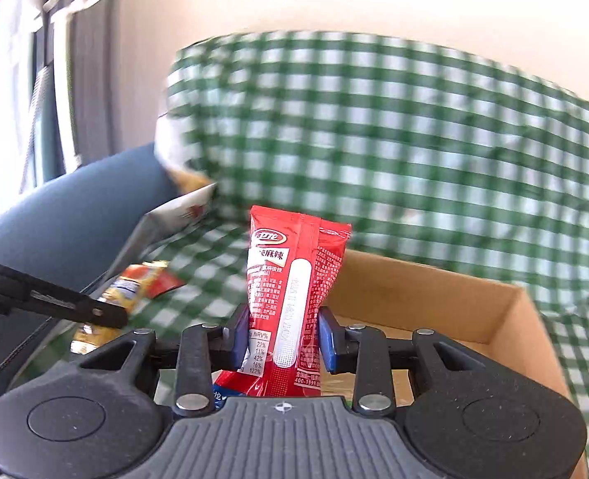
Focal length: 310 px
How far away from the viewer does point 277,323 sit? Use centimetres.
12.9 cm.
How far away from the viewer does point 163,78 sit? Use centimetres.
78.5 cm.
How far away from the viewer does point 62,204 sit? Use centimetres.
35.7 cm.
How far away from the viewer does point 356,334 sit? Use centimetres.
9.5 cm.
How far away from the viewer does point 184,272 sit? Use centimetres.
48.8 cm.
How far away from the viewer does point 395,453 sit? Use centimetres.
4.2 cm.
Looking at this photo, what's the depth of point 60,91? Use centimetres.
56.1 cm.
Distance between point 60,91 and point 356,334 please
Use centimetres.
88.3 cm.
